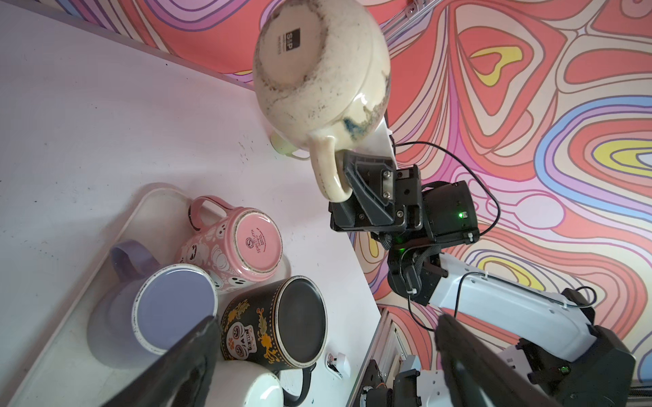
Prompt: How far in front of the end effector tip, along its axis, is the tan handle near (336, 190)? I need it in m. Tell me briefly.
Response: 0.090m.

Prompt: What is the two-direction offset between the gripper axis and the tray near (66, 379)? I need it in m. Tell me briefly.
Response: Move 0.226m left and 0.132m down.

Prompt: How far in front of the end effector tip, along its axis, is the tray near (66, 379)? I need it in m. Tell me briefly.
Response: 0.054m.

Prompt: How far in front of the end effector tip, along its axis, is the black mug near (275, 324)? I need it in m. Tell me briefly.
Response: 0.113m.

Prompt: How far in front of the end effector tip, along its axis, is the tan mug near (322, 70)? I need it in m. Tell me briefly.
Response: 0.086m.

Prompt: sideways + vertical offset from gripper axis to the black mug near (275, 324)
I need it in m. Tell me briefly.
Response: You'd move 0.058m left and 0.148m down.

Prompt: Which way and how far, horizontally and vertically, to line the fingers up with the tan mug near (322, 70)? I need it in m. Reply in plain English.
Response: 0.001m left and 0.091m up to line up with the tan mug near (322, 70).

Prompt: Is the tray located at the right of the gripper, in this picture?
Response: No.

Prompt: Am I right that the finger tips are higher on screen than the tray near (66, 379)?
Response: Yes.

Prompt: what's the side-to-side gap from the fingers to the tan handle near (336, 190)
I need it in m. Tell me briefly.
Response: Just about 0.008m right.

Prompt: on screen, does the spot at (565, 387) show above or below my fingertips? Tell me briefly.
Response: In the image, the spot at (565, 387) is below the fingertips.

